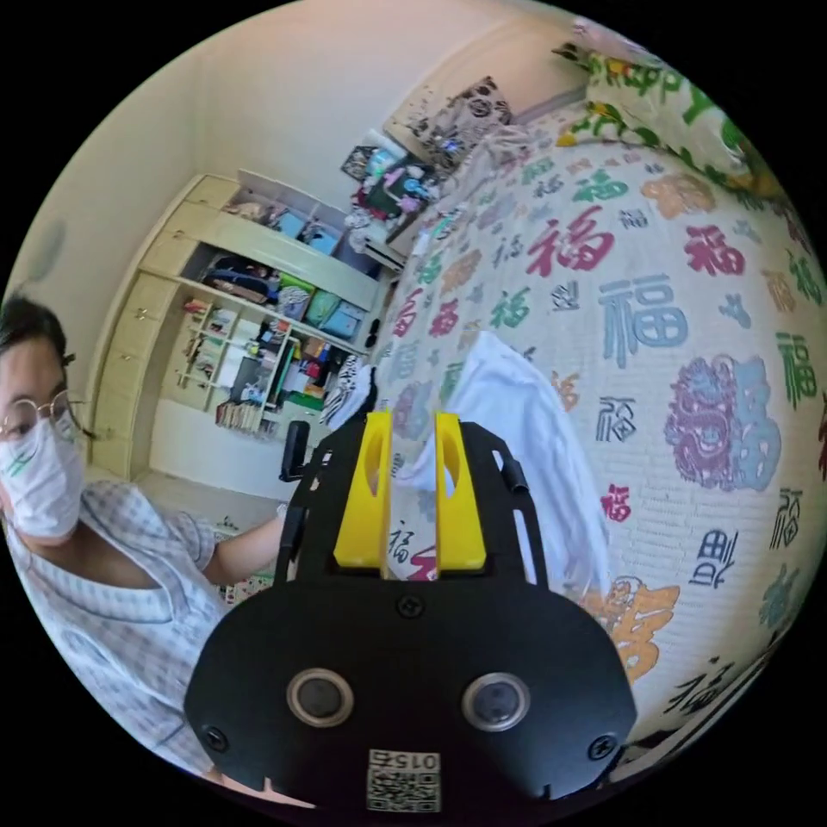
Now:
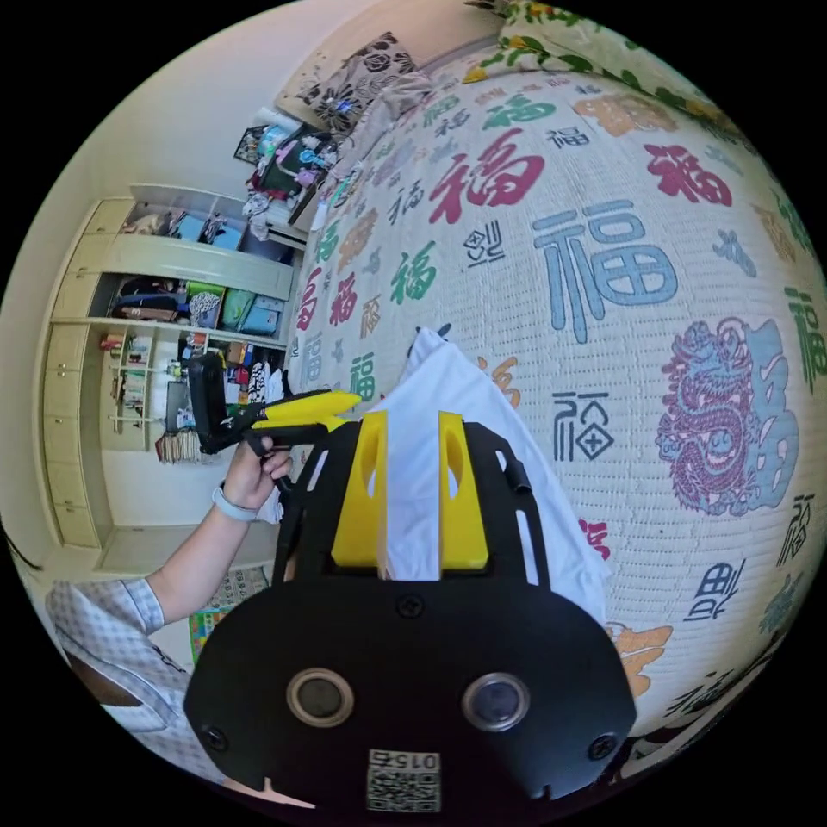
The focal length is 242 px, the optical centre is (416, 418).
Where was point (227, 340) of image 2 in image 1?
[308, 334]
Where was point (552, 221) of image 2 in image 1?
[613, 286]
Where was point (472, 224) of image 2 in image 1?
[558, 280]
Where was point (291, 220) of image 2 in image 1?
[388, 240]
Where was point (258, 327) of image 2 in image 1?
[337, 329]
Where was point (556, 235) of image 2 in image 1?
[614, 297]
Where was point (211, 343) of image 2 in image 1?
[292, 333]
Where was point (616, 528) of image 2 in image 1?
[635, 491]
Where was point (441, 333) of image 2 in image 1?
[527, 352]
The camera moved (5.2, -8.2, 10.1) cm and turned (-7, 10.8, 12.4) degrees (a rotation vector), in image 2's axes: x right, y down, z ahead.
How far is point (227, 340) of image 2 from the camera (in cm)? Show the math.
In image 1: (308, 334)
Lens distortion: too large to triangulate
Depth ≈ 162.1 cm
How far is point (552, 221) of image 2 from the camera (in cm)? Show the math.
In image 1: (613, 286)
Lens distortion: too large to triangulate
Depth ≈ 17.2 cm
